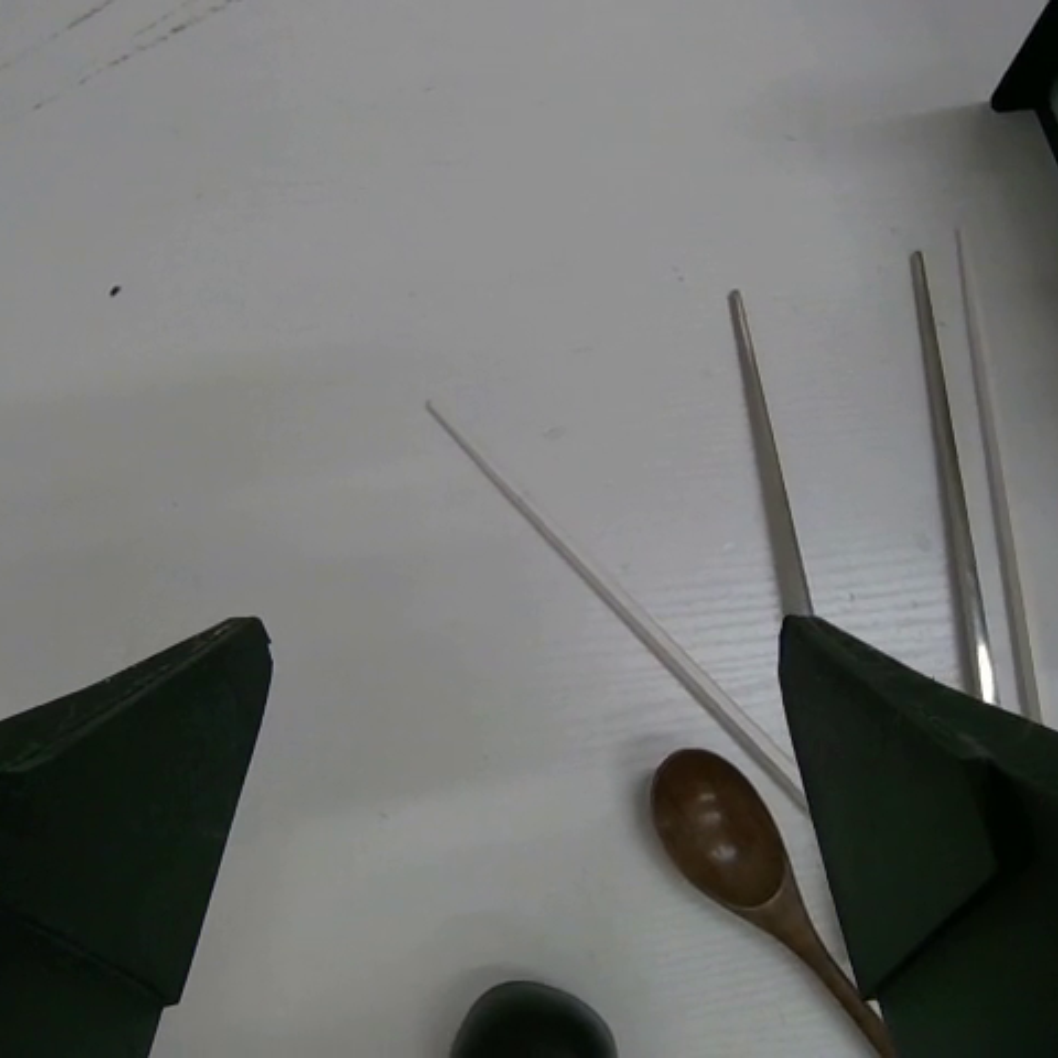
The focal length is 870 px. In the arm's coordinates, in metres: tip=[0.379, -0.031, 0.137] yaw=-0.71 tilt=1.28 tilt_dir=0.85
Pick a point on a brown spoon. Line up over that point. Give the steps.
Brown spoon: pixel (717, 832)
Spot straight below the gripper: (525, 751)
Gap right in the picture ~ 0.054 m
Gap up in the picture ~ -0.026 m
Picture right, in the arm's axes = (cos(yaw), sin(yaw)) = (cos(-0.71), sin(-0.71)) = (0.758, -0.652)
Picture up, in the arm's axes = (-sin(yaw), cos(yaw)) = (0.652, 0.758)
Move = gap right * picture right + gap up * picture up = 0.054 * (0.758, -0.652) + (-0.026) * (0.652, 0.758) = (0.024, -0.055) m
New position = tip + move = (0.379, -0.031) + (0.024, -0.055) = (0.403, -0.086) m
Length of the move = sqrt(0.024**2 + (-0.055)**2) = 0.060 m
Lined up before the move (within 0.02 m)? 0.060 >= 0.02, so no
